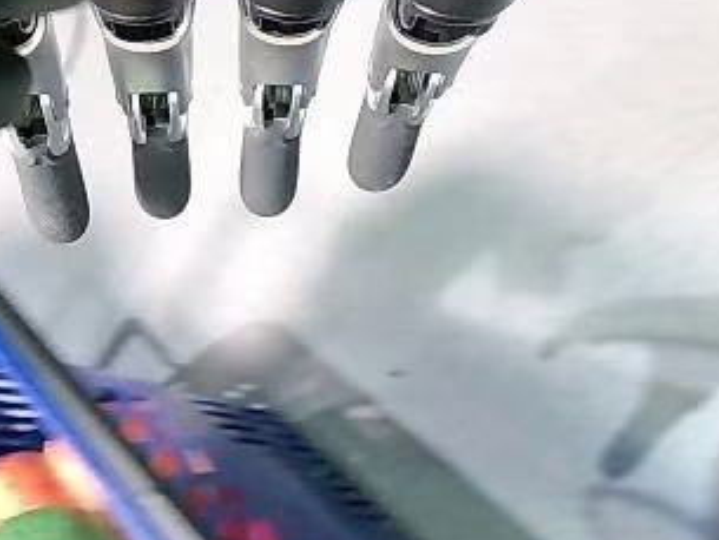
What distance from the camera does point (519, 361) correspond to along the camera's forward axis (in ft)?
2.026

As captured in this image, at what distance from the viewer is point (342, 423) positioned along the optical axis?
65.0 cm

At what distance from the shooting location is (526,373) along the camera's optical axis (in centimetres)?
61.3

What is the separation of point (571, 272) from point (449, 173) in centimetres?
13.2

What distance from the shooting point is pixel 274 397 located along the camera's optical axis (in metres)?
0.677

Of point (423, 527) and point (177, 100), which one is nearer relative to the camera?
point (177, 100)

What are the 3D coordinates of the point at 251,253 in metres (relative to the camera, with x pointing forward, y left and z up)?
(0.730, 0.104, 0.016)

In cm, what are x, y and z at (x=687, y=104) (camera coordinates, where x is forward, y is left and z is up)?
(63.6, -23.2, 11.4)

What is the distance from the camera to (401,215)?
0.683 m

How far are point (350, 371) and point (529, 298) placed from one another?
15.4 centimetres

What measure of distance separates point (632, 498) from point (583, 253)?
0.608 ft

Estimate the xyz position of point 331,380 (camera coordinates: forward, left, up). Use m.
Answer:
(0.665, 0.024, -0.098)

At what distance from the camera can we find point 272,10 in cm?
13.3

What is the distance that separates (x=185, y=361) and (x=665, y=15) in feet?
1.582

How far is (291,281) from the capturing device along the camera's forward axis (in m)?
0.706

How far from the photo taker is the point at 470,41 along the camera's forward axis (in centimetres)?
14.4

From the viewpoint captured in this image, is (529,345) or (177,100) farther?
(529,345)

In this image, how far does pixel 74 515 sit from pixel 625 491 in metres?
0.400

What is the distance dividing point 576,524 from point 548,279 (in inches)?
7.35

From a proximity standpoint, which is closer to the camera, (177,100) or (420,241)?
(177,100)

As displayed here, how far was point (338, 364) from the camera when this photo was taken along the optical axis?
2.183 feet
